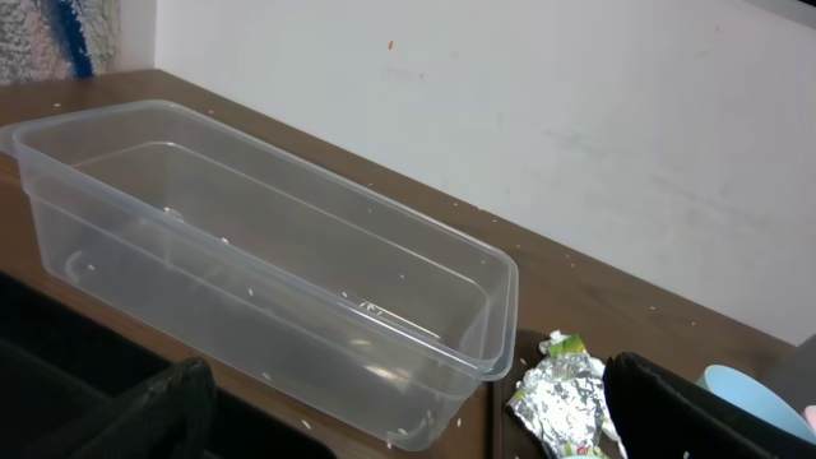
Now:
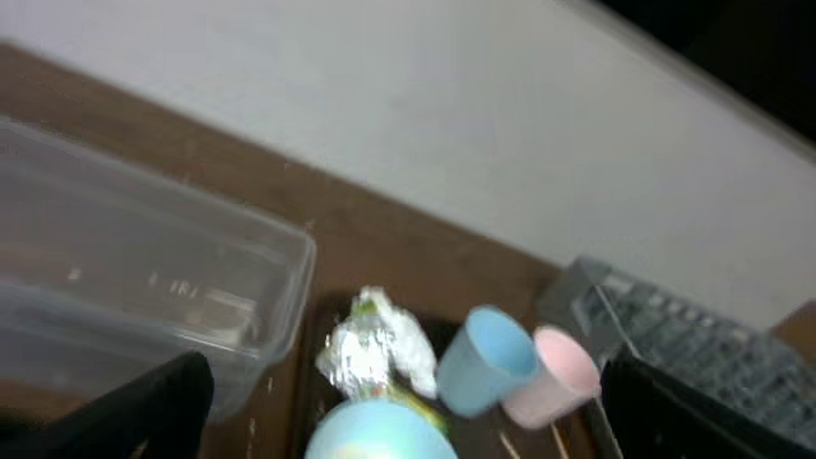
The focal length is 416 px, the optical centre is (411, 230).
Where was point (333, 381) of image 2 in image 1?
[531, 428]
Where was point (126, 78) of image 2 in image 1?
[323, 129]
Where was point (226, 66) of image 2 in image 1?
[408, 114]
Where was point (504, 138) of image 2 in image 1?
[705, 178]
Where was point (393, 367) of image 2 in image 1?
[599, 424]
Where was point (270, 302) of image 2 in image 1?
[457, 330]
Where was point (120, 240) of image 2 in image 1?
[321, 252]
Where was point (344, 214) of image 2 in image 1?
[517, 257]
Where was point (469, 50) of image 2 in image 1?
[664, 80]
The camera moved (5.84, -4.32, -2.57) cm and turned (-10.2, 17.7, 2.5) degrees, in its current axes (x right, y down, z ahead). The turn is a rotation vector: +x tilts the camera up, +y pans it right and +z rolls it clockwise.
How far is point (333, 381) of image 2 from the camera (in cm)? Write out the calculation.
In image 1: (531, 428)
Lens distortion: small
Corrected for the turn = (531, 428) rotated by (10.2, -17.7, -2.5) degrees = (402, 335)
Shift in x = 402 - 333 = 69 px
Pixels from centre = 402 - 411 = -9 px
Depth = (focal length · move right - pixels from centre · move ahead) / shift = (416 · 5.84 - (-9) · (-2.57)) / 69 = (2429.44 - 23.13) / 69 = 2406.31 / 69 = 34.9 cm
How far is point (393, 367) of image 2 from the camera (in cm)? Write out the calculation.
In image 1: (599, 424)
Lens distortion: small
Corrected for the turn = (599, 424) rotated by (10.2, -17.7, -2.5) degrees = (458, 323)
Shift in x = 458 - 393 = 65 px
Pixels from centre = 458 - 411 = 47 px
Depth = (focal length · move right - pixels from centre · move ahead) / shift = (416 · 5.84 - 47 · (-2.57)) / 65 = (2429.44 - (-120.79)) / 65 = 2550.23 / 65 = 39.2 cm
